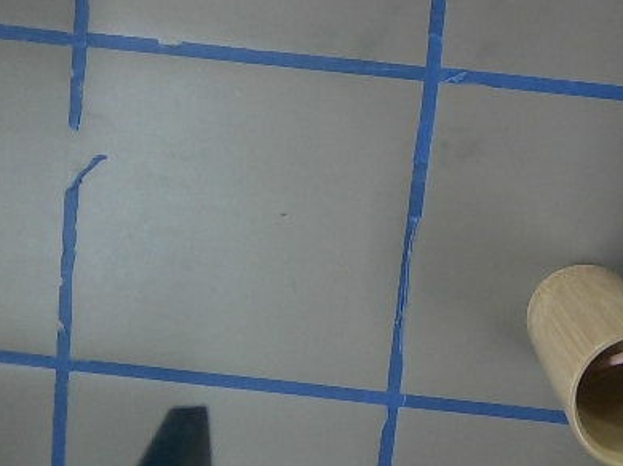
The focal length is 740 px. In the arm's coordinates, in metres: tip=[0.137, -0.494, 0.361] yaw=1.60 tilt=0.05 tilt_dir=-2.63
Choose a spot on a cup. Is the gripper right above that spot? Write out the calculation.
Cup: at (585, 316)
Where the gripper would land: (407, 195)
Gap right in the picture ≈ 0.102 m
Gap up in the picture ≈ -0.064 m
Picture right, in the arm's axes = (cos(yaw), sin(yaw)) = (cos(1.60), sin(1.60)) = (-0.029, 1.000)
Picture up, in the arm's axes = (-sin(yaw), cos(yaw)) = (-1.000, -0.029)
Move = gap right · picture right + gap up · picture up = 0.102 · (-0.029, 1.000) + (-0.064) · (-1.000, -0.029) = (0.061, 0.104) m
Goal = tip + move = (0.137, -0.494) + (0.061, 0.104) = (0.198, -0.390) m
Distance to move = √(0.061² + 0.104²) = 0.121 m
Lined up (within 0.02 m)? 0.121 ≥ 0.02, so no
